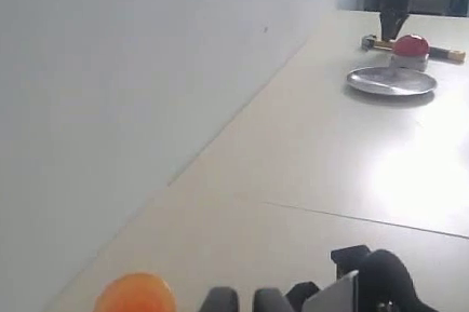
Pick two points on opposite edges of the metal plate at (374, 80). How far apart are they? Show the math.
Real size ≈ 18.8 cm
Opposite edges: (347, 81), (436, 81)
Apparent size = 436 − 347 = 89 px
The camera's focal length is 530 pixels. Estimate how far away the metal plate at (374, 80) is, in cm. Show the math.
Depth = focal length × real size ÷ apparent size = 530 × 18.8 ÷ 89 = 112.0 cm
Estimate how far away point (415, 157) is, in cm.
85.8
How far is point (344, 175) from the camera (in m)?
0.809
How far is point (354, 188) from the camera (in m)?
0.774
